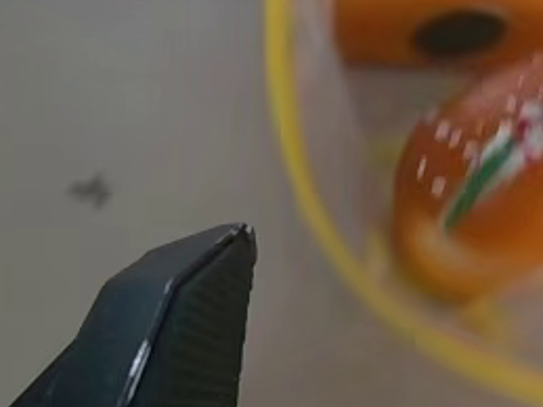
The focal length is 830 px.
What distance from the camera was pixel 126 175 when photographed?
0.187 meters

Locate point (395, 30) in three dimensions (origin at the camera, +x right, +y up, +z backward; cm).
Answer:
(3.3, 4.6, -21.4)

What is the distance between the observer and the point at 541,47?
8.60 inches

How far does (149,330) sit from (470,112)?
5.14 inches

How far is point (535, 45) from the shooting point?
0.716 feet

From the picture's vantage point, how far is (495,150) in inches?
6.97

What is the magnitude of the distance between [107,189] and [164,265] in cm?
10.4

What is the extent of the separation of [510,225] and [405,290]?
2.8cm

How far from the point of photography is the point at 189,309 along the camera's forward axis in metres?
0.080

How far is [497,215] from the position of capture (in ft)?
0.570

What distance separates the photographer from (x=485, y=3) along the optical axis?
208mm

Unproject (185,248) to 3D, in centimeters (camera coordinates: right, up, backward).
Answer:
(-0.9, -0.5, -9.0)

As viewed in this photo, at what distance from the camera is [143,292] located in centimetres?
7.8

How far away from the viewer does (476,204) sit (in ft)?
0.572

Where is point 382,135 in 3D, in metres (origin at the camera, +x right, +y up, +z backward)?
(0.029, 0.017, -0.211)
